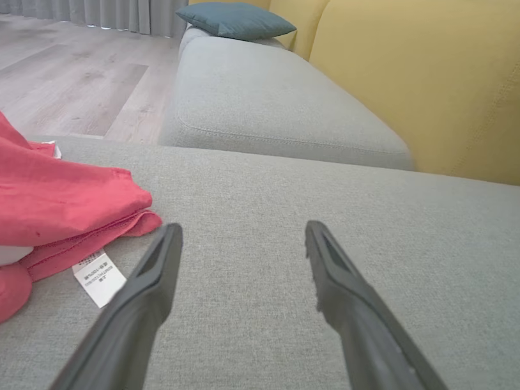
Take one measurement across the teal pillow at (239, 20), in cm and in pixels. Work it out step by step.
True size ≈ 65.1 cm
Edge pixels: (176, 11), (295, 29)
Size in pixels = √((295 − 176)² + (29 − 11)²) = 120 px
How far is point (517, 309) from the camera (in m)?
0.263
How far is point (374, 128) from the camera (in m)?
0.722
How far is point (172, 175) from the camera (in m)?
0.362
